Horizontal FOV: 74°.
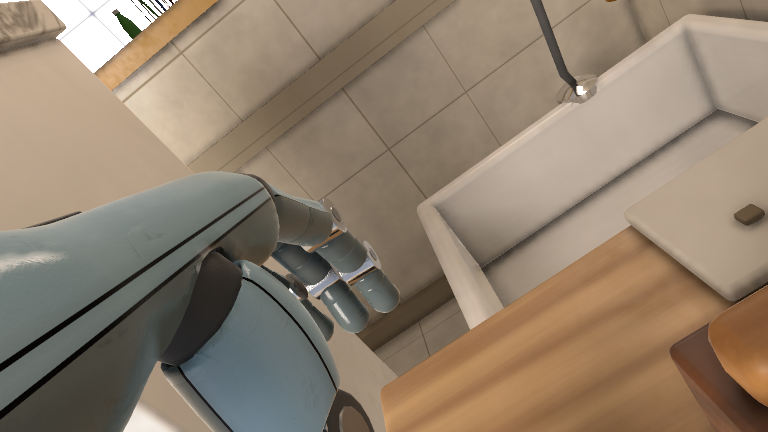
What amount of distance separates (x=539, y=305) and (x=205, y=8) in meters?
1.31

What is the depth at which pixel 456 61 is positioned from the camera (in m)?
1.56

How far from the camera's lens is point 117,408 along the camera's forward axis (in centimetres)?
6.9

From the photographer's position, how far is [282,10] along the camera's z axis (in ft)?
4.72

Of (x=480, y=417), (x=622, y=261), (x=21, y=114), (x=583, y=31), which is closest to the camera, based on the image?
(x=480, y=417)

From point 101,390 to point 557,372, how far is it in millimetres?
347

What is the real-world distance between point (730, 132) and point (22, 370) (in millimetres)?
1518

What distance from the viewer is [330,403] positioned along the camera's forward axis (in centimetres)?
11.2

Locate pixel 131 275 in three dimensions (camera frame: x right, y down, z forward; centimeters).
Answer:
(-4.0, 0.9, 8.0)

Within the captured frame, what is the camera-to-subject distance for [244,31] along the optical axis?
1450 mm

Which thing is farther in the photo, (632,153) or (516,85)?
(516,85)

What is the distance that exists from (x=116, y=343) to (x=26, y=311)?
0.040ft

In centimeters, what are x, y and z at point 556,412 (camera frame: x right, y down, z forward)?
(11.4, 13.0, 33.9)

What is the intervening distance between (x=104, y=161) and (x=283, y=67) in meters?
0.93

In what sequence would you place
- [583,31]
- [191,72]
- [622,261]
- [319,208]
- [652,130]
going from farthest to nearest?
[583,31], [191,72], [652,130], [622,261], [319,208]

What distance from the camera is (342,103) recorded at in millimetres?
1573

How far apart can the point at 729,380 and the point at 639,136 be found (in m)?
1.28

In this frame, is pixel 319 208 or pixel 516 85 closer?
pixel 319 208

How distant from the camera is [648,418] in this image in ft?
0.99

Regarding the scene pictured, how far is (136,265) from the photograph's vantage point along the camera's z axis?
83 mm

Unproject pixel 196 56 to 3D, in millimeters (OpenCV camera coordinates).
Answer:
(-534, -454, 1461)

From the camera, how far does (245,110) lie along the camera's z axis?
154.3 cm
